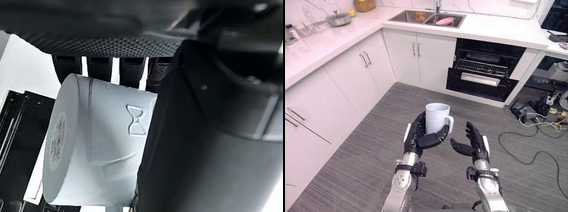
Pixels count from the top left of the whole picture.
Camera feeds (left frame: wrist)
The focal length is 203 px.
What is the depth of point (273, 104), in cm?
3.8
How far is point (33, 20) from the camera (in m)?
0.053
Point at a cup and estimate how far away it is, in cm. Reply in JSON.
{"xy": [93, 141], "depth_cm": 8.8}
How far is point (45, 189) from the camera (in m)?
0.114
